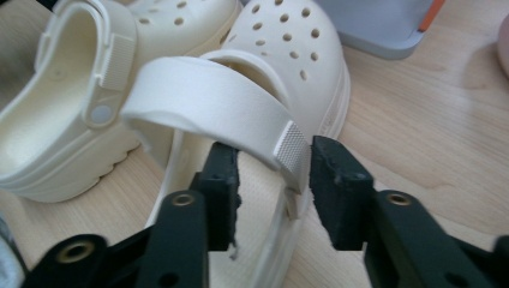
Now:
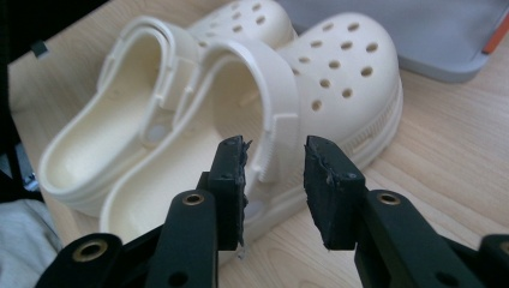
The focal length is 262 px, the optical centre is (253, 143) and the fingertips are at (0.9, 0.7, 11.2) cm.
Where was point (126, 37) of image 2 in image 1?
[60, 13]
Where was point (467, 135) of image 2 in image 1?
[402, 108]
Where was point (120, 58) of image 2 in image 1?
[56, 35]
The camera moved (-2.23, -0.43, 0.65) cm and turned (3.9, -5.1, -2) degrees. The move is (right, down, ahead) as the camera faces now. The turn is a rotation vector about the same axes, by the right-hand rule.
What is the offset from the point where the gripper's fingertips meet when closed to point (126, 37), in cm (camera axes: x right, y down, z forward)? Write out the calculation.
Match in image 1: (60, 13)
Lens distortion: small, but there's too little parallax to triangulate reliably
Depth ≈ 20.4 cm
Right of the camera = (x - centre x) · depth / focal length = (126 - 253) · 20.4 / 262 = -9.9 cm
Down from the camera = (y - centre y) · depth / focal length = (37 - 143) · 20.4 / 262 = -8.3 cm
Offset = (right, down, depth) - fingertips = (-9.9, -8.3, 20.4) - (0.9, 0.7, 11.2) = (-10.8, -9.0, 9.2) cm
Between the fingers? no
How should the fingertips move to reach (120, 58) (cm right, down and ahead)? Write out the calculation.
Match in image 1: (56, 35)
Lens distortion: small, but there's too little parallax to triangulate reliably
Depth ≈ 21.2 cm
Right of the camera ≈ -10.9 cm
Down from the camera ≈ -7.0 cm
Offset = (right, down, depth) - fingertips = (-10.9, -7.0, 21.2) - (0.9, 0.7, 11.2) = (-11.8, -7.7, 10.0) cm
Between the fingers? no
